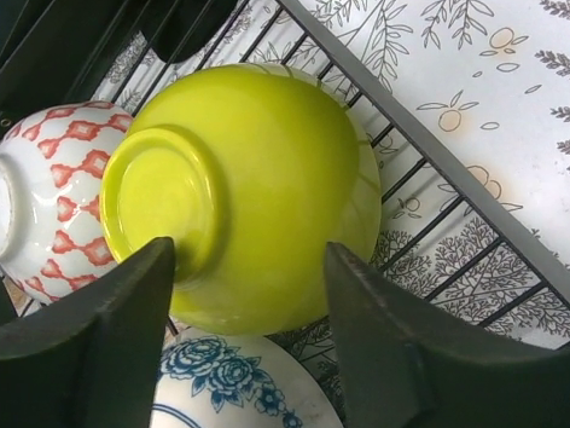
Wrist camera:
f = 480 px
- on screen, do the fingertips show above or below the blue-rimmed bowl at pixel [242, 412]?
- above
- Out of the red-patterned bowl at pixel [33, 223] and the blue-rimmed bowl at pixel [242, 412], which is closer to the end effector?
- the blue-rimmed bowl
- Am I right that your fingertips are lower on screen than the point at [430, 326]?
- no
